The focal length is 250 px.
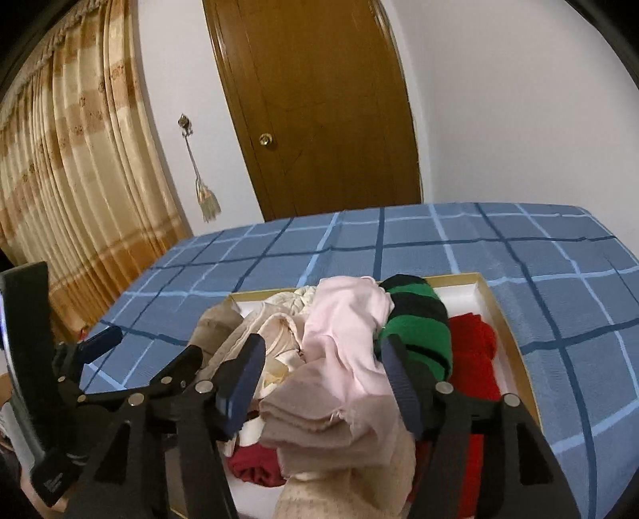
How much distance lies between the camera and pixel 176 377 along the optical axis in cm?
12.1

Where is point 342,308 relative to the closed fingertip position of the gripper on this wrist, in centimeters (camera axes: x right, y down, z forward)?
(1.2, -1.5, 2.8)

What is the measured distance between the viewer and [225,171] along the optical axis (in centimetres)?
111.5

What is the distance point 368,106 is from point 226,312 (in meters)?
1.218

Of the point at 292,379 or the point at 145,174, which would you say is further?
the point at 145,174

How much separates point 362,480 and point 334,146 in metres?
1.271

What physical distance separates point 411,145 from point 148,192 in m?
1.392

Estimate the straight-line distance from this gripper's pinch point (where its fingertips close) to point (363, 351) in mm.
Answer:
25

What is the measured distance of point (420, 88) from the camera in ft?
3.040

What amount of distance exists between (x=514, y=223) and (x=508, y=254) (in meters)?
0.119

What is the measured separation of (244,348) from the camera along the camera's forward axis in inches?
3.89

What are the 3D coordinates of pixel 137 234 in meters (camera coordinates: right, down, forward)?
(-1.077, -0.238, 1.124)

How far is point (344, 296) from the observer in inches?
6.38

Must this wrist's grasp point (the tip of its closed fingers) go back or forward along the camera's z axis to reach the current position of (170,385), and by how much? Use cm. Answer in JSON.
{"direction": "back", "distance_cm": 2.2}

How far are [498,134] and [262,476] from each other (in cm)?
101.9

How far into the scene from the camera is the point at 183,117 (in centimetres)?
90.6

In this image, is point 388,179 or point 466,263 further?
point 388,179

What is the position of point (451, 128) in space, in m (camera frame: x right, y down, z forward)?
(0.586, -0.663, 0.858)

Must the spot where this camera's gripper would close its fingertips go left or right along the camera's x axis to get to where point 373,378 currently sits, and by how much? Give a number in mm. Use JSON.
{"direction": "right", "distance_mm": 26}

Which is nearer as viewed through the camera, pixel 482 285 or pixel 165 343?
pixel 482 285

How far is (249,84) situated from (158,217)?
80.9cm

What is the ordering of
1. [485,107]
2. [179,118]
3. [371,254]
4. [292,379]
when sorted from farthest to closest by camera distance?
[179,118]
[485,107]
[371,254]
[292,379]

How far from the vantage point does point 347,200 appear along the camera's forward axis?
127.6 centimetres

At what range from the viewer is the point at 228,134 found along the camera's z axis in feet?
3.328

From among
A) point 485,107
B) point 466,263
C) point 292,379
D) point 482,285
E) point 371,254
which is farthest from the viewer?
point 485,107

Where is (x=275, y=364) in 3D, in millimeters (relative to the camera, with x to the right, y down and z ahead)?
(-28, 55, 143)

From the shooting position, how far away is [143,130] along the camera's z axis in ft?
2.740
